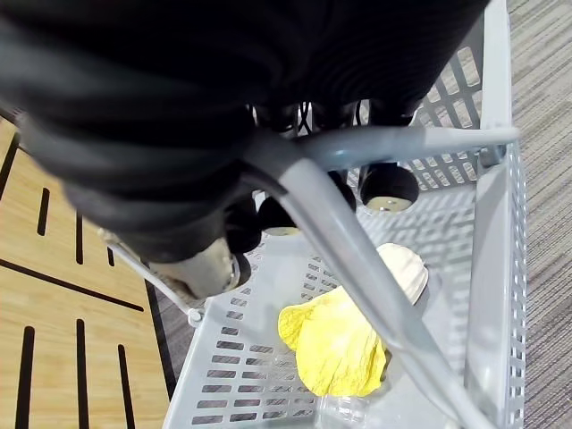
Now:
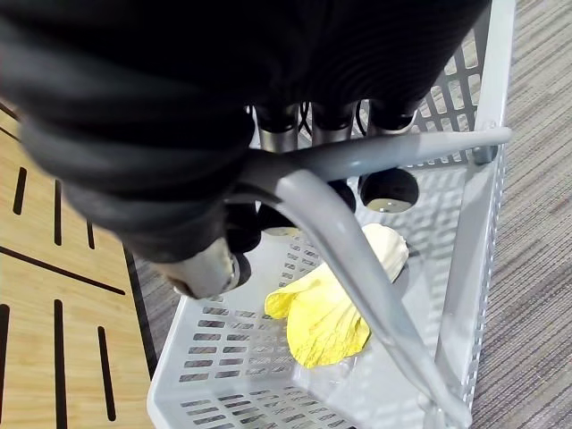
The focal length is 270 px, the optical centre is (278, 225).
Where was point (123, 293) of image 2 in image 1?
[142, 309]
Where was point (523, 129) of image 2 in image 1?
[541, 138]
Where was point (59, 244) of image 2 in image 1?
[80, 263]
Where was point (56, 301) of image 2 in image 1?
[78, 321]
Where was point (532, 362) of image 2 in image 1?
[560, 383]
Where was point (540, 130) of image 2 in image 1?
[559, 140]
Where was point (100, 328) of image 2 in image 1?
[120, 346]
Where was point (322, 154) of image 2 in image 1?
on the gripper
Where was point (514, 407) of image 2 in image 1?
out of view
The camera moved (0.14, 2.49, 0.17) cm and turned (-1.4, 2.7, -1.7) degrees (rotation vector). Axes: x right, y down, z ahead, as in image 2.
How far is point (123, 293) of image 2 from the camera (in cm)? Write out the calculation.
In image 1: (142, 309)
Lens distortion: small
With the camera's turn undone = (142, 309) rotated by (1.4, -2.7, 1.7) degrees = (124, 300)
Shift in y = 300 - 293 = 7 px, too small to triangulate
Depth by eye ≈ 87.5 cm
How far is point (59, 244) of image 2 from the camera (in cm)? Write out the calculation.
In image 1: (80, 263)
Lens distortion: small
With the camera's turn undone = (80, 263) rotated by (1.4, -2.7, 1.7) degrees = (59, 251)
Shift in y = 251 - 244 = 7 px, too small to triangulate
Depth by eye ≈ 84.5 cm
